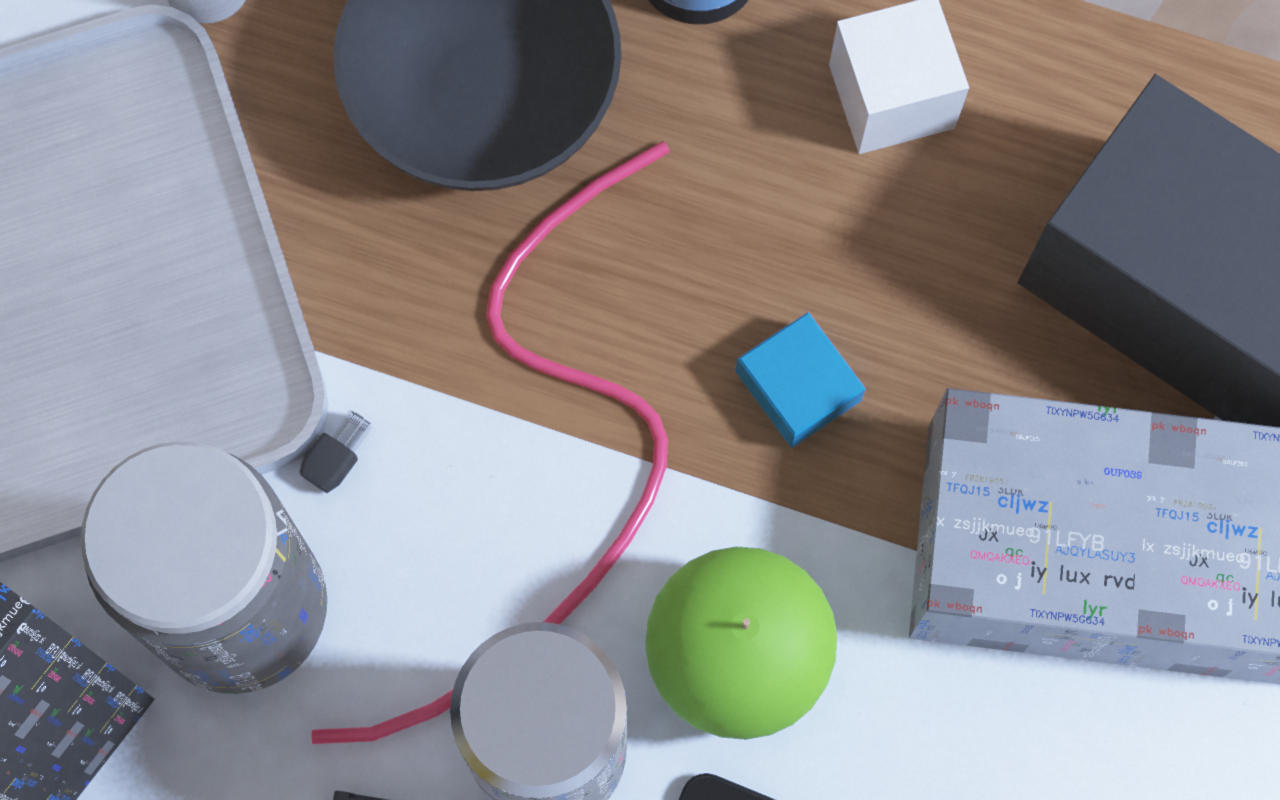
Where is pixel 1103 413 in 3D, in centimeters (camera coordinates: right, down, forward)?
(19.1, 0.6, 95.2)

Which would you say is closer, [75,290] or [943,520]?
[943,520]

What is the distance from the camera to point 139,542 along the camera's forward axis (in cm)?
85.1

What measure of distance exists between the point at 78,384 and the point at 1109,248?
1.475ft

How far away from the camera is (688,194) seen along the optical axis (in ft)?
3.43

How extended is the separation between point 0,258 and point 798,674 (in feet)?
1.33

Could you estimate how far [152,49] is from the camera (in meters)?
1.06

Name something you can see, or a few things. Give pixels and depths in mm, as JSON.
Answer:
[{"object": "bowl", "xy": [477, 84], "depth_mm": 1054}, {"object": "block", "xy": [799, 379], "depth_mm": 998}]

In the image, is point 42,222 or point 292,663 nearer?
point 292,663

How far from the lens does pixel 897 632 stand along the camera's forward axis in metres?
0.99

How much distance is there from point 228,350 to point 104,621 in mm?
130

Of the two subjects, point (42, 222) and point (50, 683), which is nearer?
point (50, 683)

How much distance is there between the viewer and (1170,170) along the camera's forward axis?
964 mm

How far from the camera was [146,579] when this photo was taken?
2.779ft

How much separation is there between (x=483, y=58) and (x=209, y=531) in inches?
11.96

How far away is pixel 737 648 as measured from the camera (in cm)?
91.5

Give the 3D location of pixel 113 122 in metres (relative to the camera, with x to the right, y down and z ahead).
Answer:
(-0.240, -0.126, 1.049)

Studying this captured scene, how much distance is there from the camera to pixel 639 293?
3.383ft
